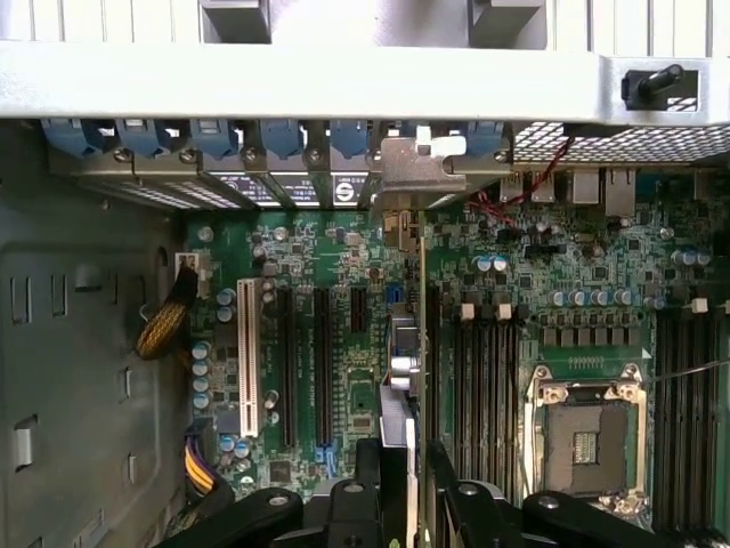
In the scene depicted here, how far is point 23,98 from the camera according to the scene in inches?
3.86

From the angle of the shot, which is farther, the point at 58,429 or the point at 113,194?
the point at 113,194

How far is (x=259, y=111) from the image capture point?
0.102m

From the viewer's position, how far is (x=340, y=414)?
25.9 cm

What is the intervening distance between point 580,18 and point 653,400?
0.243 m

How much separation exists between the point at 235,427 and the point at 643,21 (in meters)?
0.356

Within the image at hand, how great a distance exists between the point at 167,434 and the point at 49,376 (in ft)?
0.345

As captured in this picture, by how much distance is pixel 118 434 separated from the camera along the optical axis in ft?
0.612

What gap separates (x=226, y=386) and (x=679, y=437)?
27.3 cm

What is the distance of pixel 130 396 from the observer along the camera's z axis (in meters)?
0.198

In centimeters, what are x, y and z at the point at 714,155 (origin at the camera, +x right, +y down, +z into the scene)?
(16.9, -6.0, 21.4)

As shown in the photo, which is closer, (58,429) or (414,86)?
(414,86)

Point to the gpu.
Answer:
[403,344]

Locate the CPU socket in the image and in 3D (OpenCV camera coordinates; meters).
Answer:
(582, 440), at (0.131, 0.097, 0.268)

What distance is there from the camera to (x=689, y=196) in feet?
0.872

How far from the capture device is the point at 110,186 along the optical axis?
0.158m

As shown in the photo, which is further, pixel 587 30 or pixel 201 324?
pixel 587 30

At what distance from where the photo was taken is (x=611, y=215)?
235 mm

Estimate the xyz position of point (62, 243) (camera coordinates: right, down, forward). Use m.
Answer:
(-0.101, -0.012, 0.149)
